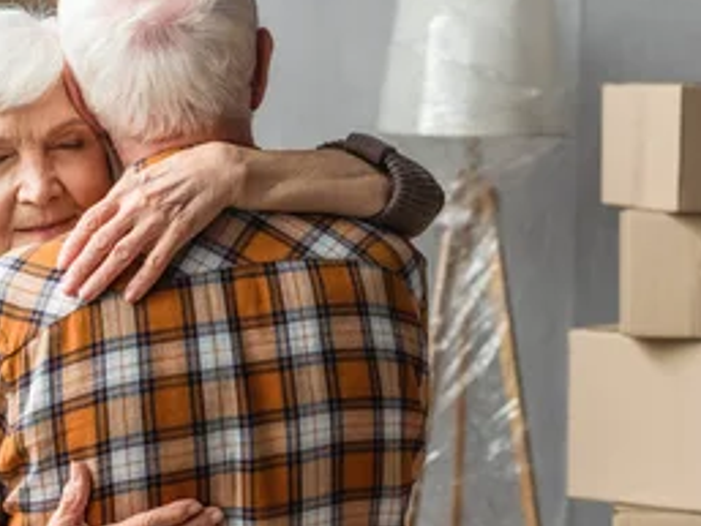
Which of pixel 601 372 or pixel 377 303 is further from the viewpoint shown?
pixel 601 372

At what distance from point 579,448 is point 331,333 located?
1.66 m

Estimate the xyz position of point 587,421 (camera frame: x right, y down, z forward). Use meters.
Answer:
(0.34, 0.23, 3.19)

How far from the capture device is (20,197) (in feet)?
5.96

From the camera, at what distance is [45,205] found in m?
1.82

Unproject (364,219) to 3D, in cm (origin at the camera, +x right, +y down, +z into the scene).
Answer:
(1, -3, 174)

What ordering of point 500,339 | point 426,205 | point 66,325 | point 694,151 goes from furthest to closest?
point 500,339, point 694,151, point 426,205, point 66,325

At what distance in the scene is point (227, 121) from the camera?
5.37 ft

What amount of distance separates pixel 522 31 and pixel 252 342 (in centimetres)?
231

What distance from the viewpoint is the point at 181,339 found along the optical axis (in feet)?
5.04

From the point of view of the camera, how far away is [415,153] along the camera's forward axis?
13.0ft

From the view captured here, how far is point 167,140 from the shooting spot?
1625 mm

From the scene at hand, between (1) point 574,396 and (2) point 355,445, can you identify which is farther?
(1) point 574,396

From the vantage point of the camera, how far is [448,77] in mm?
3764

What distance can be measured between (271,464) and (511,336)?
2417mm

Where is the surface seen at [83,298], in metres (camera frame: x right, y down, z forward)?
(-0.18, 0.02, 1.52)

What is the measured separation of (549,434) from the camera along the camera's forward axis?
4.19 metres

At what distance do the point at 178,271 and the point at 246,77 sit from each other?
0.55 feet

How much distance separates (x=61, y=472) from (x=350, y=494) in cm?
22

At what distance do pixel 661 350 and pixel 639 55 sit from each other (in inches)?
43.8

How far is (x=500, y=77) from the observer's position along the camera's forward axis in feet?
12.4

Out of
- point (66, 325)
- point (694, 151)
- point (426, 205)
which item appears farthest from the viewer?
point (694, 151)

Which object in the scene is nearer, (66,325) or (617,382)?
(66,325)
